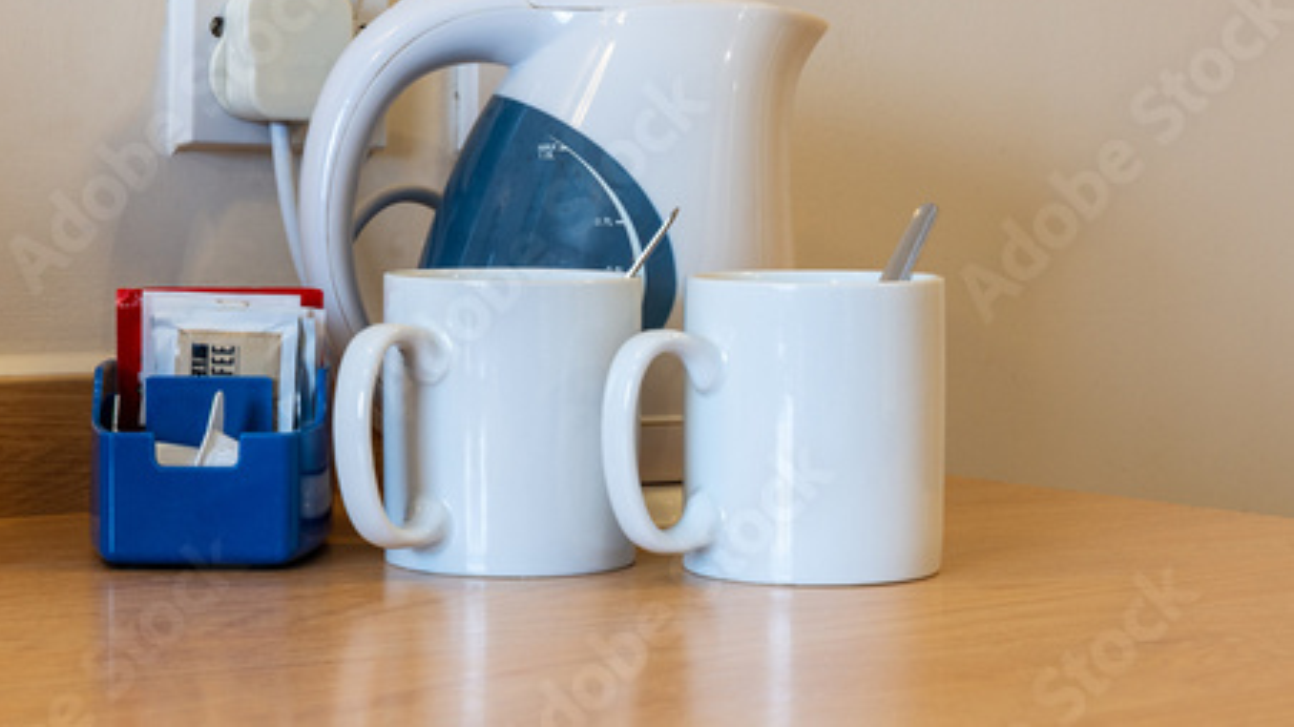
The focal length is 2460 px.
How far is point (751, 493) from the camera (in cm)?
74.7
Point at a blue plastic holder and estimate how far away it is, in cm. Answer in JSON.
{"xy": [210, 496], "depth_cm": 76.1}
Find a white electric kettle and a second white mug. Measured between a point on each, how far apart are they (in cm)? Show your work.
White electric kettle: pixel (571, 124), depth: about 82.7 cm
Second white mug: pixel (797, 427), depth: about 74.2 cm
Difference in the image plane: about 11.8 cm
Depth difference = 82.7 - 74.2 = 8.5 cm
Straight-line distance = sqrt(difference in the image plane^2 + depth difference^2) = sqrt(11.8^2 + 8.5^2) = 14.5 cm
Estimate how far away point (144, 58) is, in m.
0.907
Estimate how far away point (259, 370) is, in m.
0.793
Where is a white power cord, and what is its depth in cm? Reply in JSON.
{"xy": [287, 193], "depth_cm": 90.3}
